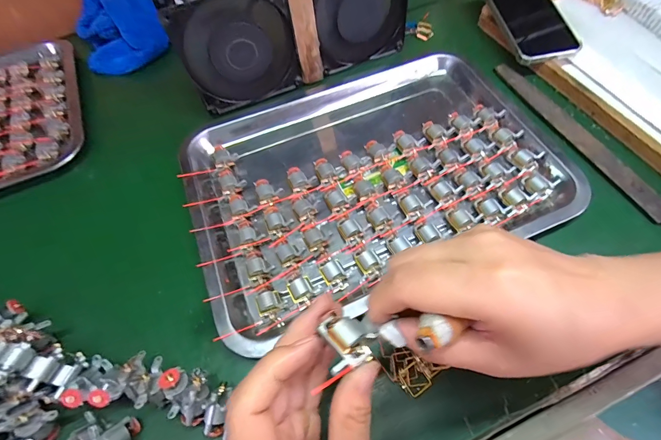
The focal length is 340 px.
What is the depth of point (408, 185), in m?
0.339
